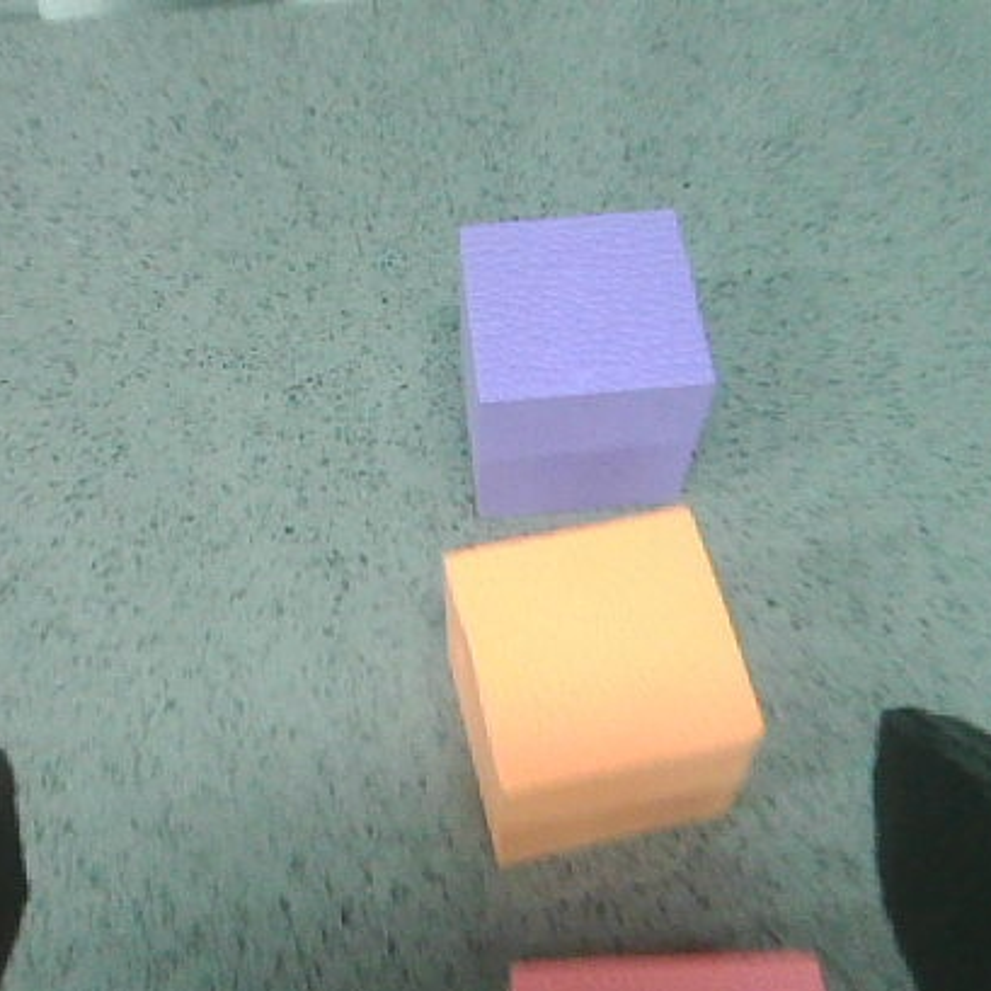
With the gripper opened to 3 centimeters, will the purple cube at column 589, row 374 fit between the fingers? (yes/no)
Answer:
no
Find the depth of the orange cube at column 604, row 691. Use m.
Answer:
0.257 meters
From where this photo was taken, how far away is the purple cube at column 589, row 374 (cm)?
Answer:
30.1 centimeters
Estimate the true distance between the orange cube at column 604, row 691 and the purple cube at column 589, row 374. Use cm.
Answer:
8.6 centimeters
